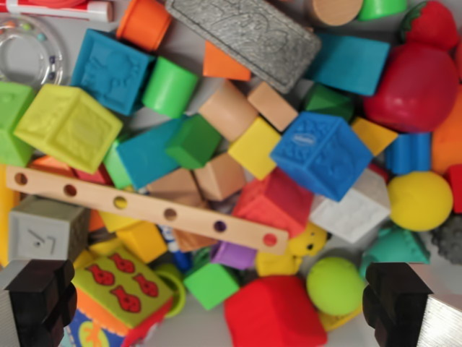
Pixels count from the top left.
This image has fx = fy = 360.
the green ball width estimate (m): 0.055
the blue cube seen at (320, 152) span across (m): 0.075
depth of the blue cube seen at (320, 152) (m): 0.296
